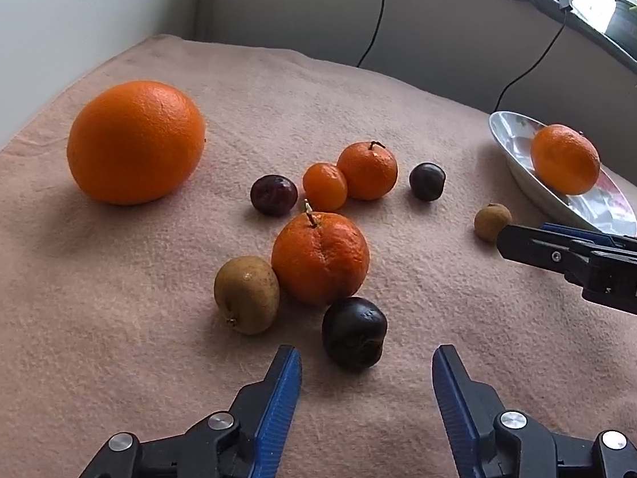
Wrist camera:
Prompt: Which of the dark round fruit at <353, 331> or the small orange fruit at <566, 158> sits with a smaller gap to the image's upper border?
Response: the small orange fruit

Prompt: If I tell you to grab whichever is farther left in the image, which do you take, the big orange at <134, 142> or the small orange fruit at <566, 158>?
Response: the big orange

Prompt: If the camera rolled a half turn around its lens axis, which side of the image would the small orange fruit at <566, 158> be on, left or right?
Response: left

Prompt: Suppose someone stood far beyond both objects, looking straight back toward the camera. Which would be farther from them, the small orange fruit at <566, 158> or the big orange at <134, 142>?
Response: the big orange

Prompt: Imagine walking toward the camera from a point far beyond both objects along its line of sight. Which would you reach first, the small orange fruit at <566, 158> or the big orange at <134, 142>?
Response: the small orange fruit

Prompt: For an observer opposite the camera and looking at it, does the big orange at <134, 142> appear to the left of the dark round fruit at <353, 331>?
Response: no

